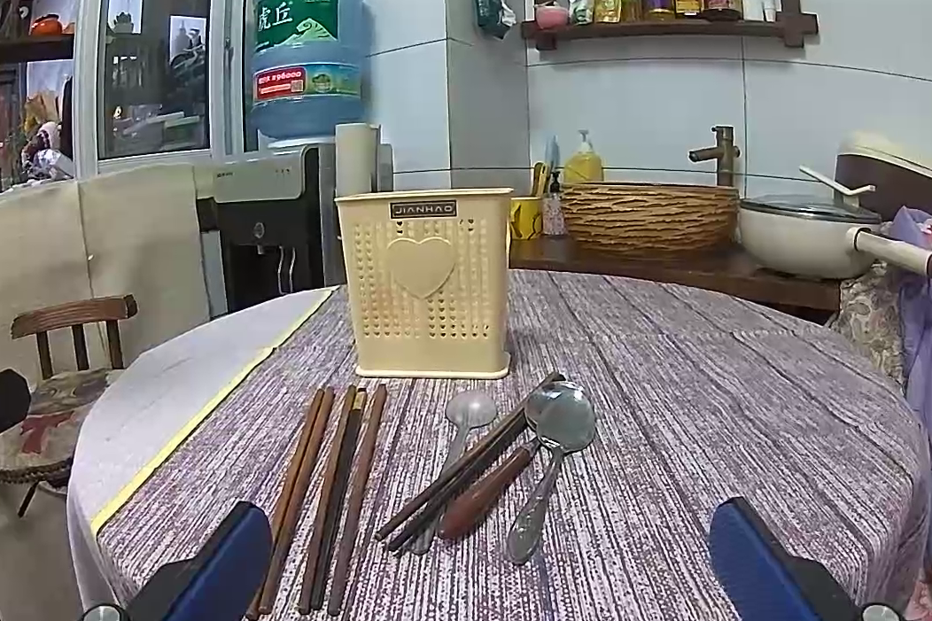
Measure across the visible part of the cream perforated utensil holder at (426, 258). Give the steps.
Physical size ~ 13.0 cm
Edge pixels: (348, 283), (506, 283)
Apparent size = 506 - 348 = 158 px
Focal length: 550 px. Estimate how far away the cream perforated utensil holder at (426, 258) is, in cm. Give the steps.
Depth = focal length * physical size / apparent size = 550 * 13.0 / 158 = 45.3 cm
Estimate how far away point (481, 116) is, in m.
1.21
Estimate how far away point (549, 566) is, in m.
0.23
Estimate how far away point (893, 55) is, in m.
0.90
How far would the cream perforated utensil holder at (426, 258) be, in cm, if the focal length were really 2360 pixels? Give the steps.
Depth = focal length * physical size / apparent size = 2360 * 13.0 / 158 = 194.2 cm
